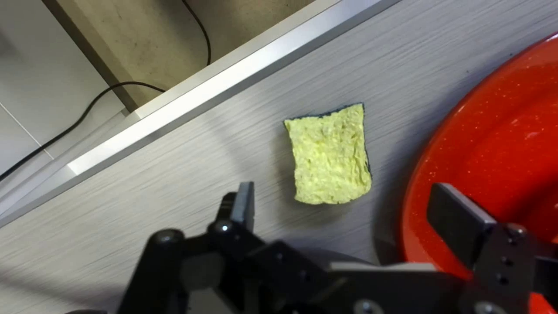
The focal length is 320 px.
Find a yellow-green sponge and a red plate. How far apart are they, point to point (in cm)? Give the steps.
Yellow-green sponge: pixel (331, 157), depth ~ 21.6 cm
Red plate: pixel (492, 144), depth ~ 21.5 cm
Gap in the image plane ~ 10.9 cm
Depth gap = 21.6 - 21.5 = 0.1 cm
Straight-line distance = sqrt(gap in the image plane**2 + depth gap**2) = sqrt(10.9**2 + 0.1**2) = 10.9 cm
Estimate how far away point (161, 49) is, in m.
1.071
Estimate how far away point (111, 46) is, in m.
1.066
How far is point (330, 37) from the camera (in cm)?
19.9
